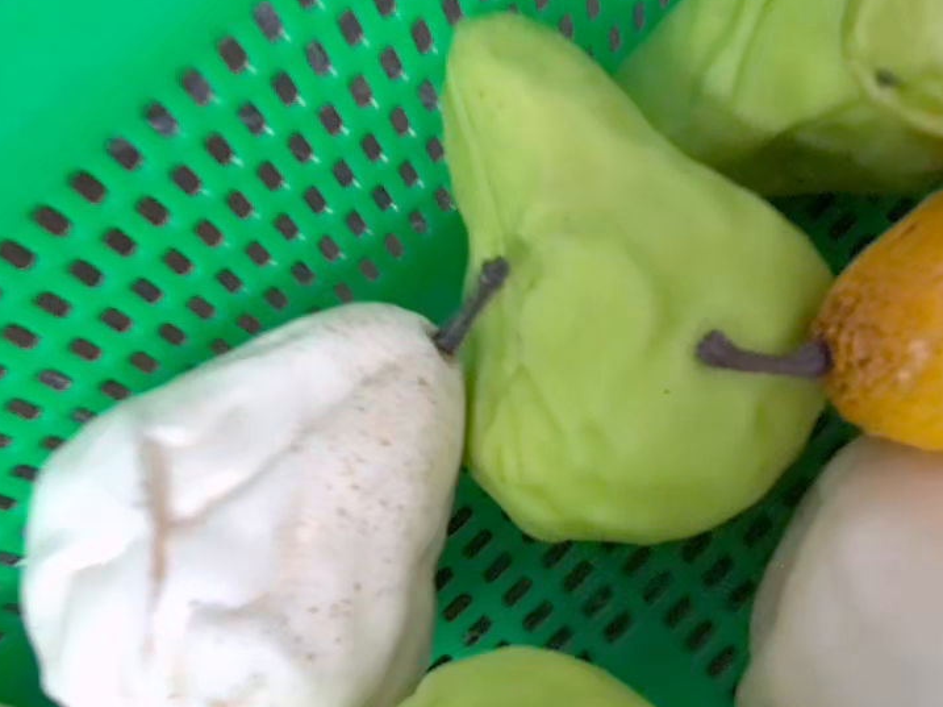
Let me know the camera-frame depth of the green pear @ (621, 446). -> 13.7 centimetres.
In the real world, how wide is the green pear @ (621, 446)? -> 5.2 centimetres or so.
